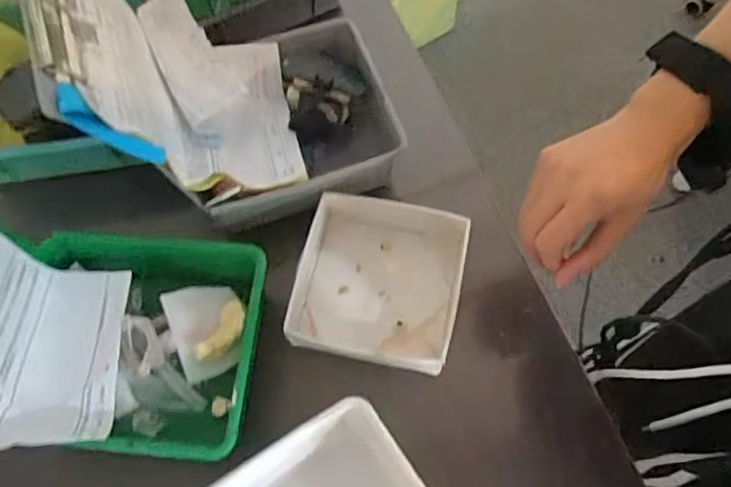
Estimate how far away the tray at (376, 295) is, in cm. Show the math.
Endpoints: (297, 264), (459, 299)
Physical size ≈ 13.6 cm
Size in the image = √((459 − 297)² + (299 − 264)²) = 166 px
Focal length ≈ 580 px
Depth = focal length × physical size ÷ size in the image = 580 × 13.6 ÷ 166 = 47.5 cm
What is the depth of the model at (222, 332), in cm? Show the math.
Endpoints: (240, 300), (199, 361)
Physical size ≈ 5.6 cm
Size in the image = √((240 − 199)² + (361 − 300)²) = 73 px
Depth = focal length × physical size ÷ size in the image = 580 × 5.6 ÷ 73 = 44.5 cm
